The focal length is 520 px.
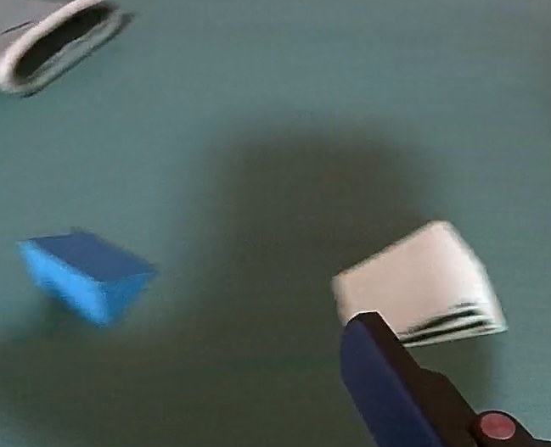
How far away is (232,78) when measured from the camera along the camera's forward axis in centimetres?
25.1

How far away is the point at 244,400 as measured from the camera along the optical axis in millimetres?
148

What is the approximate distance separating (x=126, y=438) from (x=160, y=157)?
0.115m

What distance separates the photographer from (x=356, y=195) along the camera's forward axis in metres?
0.209

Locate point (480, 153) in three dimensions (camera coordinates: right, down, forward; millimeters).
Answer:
(99, -30, 237)

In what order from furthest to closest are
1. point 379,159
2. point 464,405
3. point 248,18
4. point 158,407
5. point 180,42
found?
point 248,18 → point 180,42 → point 379,159 → point 158,407 → point 464,405

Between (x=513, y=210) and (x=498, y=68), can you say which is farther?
(x=498, y=68)

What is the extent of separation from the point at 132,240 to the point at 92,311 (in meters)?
0.034

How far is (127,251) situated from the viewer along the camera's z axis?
0.176 metres

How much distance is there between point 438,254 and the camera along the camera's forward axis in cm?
16.0

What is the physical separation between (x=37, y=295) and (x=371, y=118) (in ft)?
0.548

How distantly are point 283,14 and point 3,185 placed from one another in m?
0.195

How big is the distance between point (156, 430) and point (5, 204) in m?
0.106

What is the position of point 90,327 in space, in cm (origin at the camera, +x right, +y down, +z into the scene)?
(-5.7, 3.4, 15.5)

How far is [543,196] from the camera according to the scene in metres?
0.224

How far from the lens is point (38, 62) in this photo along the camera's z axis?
0.228 meters

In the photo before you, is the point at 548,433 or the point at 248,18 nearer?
the point at 548,433

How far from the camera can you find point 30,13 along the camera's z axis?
25.4cm

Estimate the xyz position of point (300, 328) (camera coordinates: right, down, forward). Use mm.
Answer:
(9, 34, 167)

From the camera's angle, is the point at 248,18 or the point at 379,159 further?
the point at 248,18

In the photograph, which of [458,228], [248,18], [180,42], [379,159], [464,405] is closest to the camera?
[464,405]

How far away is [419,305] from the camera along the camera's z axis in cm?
15.7

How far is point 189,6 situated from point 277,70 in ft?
0.271
